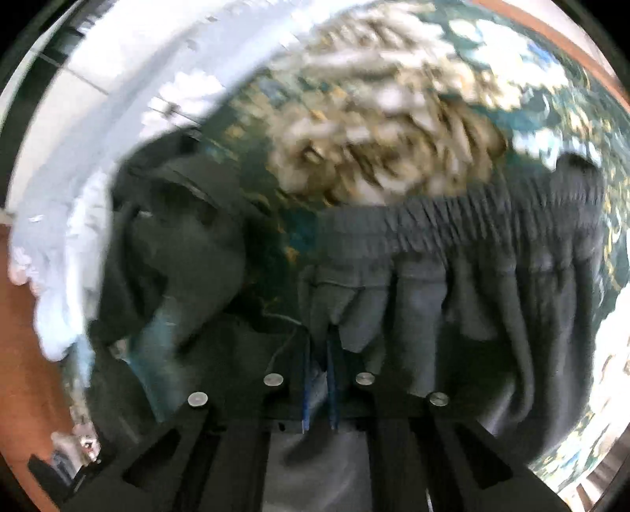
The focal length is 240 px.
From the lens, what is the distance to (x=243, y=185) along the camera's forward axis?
0.761 feet

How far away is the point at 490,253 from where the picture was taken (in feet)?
0.427

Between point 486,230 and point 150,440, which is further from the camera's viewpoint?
point 486,230

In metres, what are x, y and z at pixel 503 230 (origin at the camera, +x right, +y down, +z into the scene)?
(0.131, -0.026, 0.127)

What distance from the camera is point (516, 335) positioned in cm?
11.1

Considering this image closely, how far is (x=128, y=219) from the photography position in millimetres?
249

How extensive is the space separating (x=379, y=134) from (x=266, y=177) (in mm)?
114

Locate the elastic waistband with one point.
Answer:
[452,224]

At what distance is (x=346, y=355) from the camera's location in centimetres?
9.9

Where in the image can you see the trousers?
(491, 315)

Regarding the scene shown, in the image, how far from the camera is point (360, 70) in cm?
20.7

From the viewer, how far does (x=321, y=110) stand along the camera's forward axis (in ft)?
0.701

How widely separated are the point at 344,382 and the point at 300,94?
0.946 ft

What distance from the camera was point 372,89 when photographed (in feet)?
0.647

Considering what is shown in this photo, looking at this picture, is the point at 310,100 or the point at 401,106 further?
the point at 310,100

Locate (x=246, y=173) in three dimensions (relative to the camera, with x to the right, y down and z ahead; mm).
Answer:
(-70, -100, 234)

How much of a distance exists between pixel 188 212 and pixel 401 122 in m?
0.212

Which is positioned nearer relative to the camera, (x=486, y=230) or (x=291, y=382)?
(x=291, y=382)

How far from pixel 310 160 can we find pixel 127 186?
11.35 inches
